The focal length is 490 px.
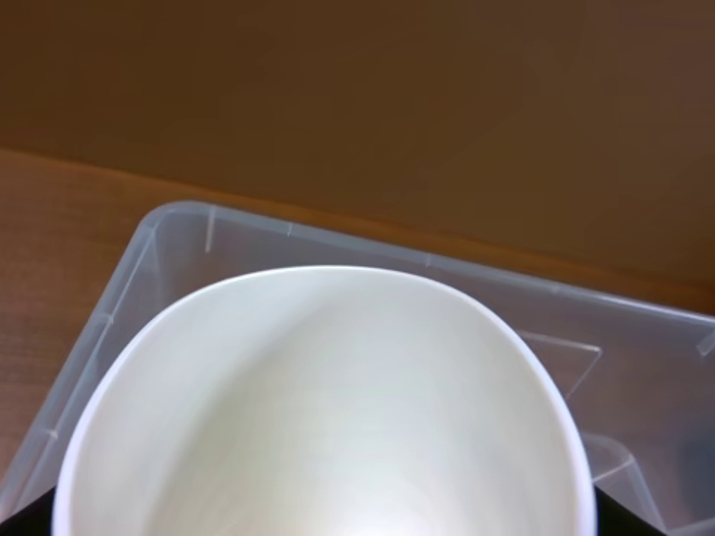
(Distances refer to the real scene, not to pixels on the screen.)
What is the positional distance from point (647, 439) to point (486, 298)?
207 mm

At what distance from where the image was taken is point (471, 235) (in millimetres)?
540

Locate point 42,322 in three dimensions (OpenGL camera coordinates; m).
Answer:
(-0.222, -0.038, -0.327)

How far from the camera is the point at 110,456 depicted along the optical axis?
0.231 ft

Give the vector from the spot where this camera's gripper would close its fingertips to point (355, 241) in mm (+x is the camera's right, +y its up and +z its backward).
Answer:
(4, 49, -177)

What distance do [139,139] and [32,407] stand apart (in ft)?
0.864

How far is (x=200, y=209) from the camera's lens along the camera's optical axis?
0.828 ft

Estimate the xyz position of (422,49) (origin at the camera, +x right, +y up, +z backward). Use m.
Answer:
(0.053, 0.181, -0.403)

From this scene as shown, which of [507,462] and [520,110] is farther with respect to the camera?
[520,110]

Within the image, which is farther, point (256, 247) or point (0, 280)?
point (0, 280)

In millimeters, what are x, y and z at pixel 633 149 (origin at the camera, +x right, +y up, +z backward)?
(264, 114, -474)

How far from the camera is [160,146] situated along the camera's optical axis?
1.480 feet

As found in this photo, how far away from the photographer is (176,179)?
475 mm

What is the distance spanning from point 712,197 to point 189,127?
535 mm

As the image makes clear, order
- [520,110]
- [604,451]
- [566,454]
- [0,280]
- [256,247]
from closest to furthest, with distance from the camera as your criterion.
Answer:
[566,454]
[256,247]
[0,280]
[604,451]
[520,110]

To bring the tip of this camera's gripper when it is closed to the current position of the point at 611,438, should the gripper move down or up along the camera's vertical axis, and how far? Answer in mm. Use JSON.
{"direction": "down", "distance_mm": 99}

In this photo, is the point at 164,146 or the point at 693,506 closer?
the point at 693,506

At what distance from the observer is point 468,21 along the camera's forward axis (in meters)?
0.388

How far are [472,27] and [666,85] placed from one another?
0.185 meters

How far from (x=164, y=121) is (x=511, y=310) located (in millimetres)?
343

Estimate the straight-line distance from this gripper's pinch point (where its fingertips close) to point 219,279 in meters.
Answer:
0.199

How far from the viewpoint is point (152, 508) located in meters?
0.080

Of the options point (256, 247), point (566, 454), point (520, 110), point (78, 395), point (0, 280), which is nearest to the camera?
point (566, 454)

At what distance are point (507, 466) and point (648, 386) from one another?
31.8 cm

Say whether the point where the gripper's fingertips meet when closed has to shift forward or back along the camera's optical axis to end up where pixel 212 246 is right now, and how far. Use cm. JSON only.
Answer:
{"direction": "forward", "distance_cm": 16.9}

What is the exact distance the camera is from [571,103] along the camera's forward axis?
0.440m

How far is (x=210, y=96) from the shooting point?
16.60 inches
